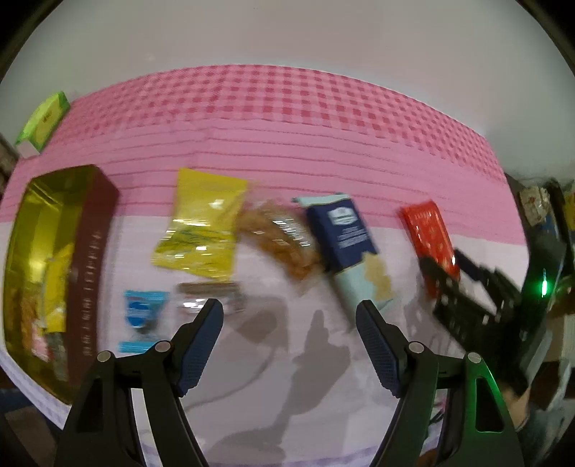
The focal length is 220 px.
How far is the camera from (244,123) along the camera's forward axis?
0.236 meters

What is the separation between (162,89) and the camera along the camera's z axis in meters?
0.245

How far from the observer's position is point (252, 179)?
213 millimetres

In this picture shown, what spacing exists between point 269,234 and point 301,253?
3.0 cm

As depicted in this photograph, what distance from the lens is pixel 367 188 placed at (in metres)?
0.231

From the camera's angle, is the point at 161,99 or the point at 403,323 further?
the point at 161,99

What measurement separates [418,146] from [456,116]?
23.5cm

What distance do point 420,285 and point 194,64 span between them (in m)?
0.478

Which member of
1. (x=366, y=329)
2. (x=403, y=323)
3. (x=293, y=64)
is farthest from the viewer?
(x=293, y=64)

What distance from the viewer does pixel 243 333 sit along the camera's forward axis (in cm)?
17.0

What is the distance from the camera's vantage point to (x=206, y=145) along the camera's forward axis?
0.717ft

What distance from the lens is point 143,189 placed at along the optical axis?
0.194m

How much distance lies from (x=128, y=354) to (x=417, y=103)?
0.584 meters

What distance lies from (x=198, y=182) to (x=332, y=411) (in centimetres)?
24.5

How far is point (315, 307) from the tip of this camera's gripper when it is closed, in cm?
6.3

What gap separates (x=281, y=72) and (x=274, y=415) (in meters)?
0.450

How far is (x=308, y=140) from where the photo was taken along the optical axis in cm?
24.0

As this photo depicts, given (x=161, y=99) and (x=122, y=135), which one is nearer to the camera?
(x=122, y=135)

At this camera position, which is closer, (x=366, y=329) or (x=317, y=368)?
(x=366, y=329)

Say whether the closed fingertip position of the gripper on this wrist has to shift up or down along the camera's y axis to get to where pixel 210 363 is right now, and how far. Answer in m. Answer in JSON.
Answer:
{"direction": "down", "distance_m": 0.065}

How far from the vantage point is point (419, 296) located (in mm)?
203

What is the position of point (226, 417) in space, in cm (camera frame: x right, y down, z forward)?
(-5.4, 15.1, 14.3)

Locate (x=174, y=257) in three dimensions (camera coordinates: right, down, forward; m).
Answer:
(-0.096, 0.011, 0.169)

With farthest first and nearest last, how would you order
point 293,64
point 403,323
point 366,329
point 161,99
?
point 293,64 > point 161,99 > point 403,323 > point 366,329

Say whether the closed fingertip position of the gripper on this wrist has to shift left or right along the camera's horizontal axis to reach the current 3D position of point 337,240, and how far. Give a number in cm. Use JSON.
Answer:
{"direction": "right", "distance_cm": 4.0}

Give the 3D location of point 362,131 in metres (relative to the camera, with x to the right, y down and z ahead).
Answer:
(0.099, -0.152, 0.260)

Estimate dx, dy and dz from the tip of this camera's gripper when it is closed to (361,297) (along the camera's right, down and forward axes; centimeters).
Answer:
(5.8, 0.8, 3.5)
